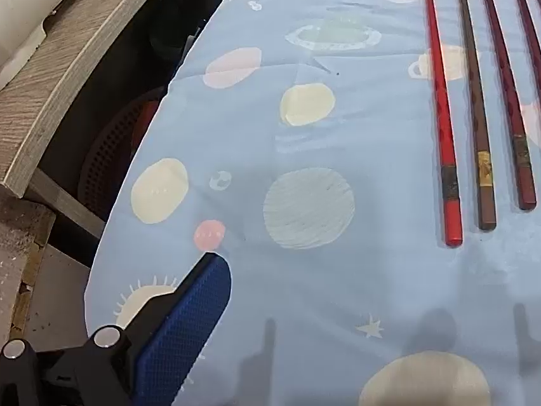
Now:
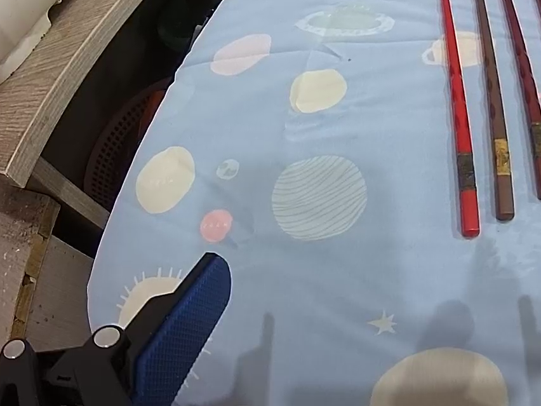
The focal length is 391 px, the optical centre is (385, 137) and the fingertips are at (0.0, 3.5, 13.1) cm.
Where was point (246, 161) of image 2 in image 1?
[238, 172]
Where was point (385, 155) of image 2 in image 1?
[372, 166]
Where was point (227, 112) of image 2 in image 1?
[219, 125]
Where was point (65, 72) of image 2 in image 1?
[60, 83]
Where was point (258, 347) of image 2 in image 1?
[259, 351]
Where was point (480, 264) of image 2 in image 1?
[465, 271]
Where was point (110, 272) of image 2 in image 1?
[107, 279]
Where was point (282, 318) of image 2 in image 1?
[279, 322]
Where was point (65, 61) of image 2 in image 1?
[61, 72]
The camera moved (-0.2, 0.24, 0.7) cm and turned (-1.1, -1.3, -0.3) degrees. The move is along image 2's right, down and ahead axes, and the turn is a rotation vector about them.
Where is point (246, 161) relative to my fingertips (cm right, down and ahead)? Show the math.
In image 1: (238, 172)
Lens distortion: small
With the camera's turn undone = (238, 172) rotated by (1.1, 1.3, 0.3) degrees = (248, 163)
Parallax in x = 248 − 246 = 2 px, too small to triangulate
Depth by eye ≈ 20.5 cm
Right of the camera ≈ -7.6 cm
Down from the camera ≈ 1.3 cm
Offset = (right, down, depth) − fingertips = (-7.6, 1.3, 20.5) − (0.0, 3.5, 13.1) = (-7.6, -2.2, 7.4) cm
Would the fingertips close on that exact spot? no
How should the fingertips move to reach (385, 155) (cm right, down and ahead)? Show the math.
In image 1: (372, 166)
Lens distortion: small
With the camera's turn undone = (372, 166) rotated by (1.1, 1.3, 0.3) degrees = (381, 158)
Parallax in x = 381 − 385 = -4 px, too small to triangulate
Depth by eye ≈ 19.1 cm
Right of the camera = (x − centre x) × depth ÷ focal length = (385 − 385) × 19.1 ÷ 391 = 0.0 cm
Down from the camera = (y − centre y) × depth ÷ focal length = (155 − 137) × 19.1 ÷ 391 = 0.9 cm
Offset = (right, down, depth) − fingertips = (0.0, 0.9, 19.1) − (0.0, 3.5, 13.1) = (0.0, -2.6, 6.0) cm
Would the fingertips close on that exact spot? no
